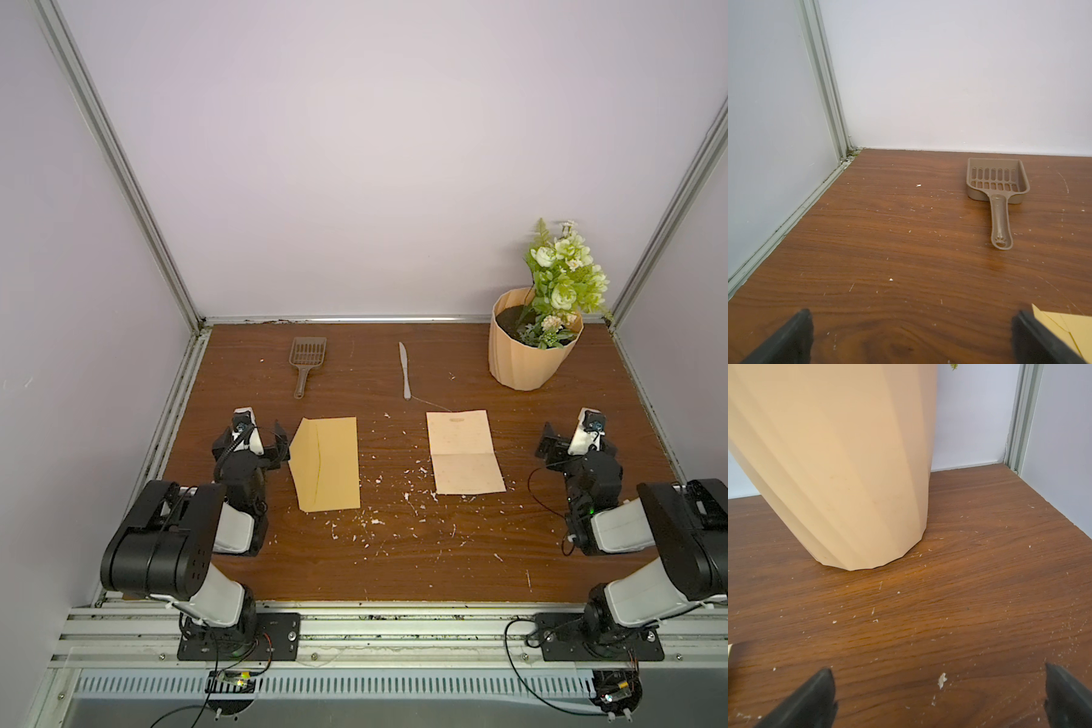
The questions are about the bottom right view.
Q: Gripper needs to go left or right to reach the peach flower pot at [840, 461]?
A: To bring the tool in line with the peach flower pot at [840, 461], nudge it left.
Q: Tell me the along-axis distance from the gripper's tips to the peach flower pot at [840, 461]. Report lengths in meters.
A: Measured along the approach axis, the fingertips are short of the peach flower pot at [840, 461] by 0.120m.
